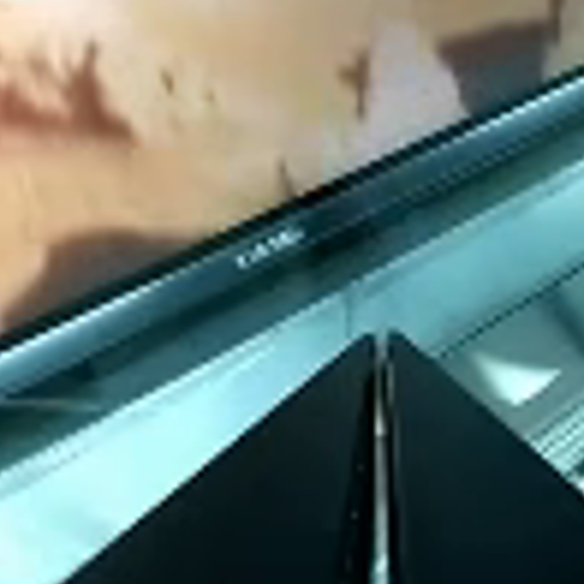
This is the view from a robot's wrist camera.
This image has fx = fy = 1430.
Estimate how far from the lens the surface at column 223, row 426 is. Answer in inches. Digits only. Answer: 17.4
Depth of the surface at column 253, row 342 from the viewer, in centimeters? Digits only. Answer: 44.5
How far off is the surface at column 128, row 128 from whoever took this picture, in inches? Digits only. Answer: 16.1
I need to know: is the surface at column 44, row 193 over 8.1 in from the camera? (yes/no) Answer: Yes
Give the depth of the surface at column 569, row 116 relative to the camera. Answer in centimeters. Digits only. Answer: 55.3
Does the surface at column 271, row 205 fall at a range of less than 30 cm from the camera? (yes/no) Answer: No
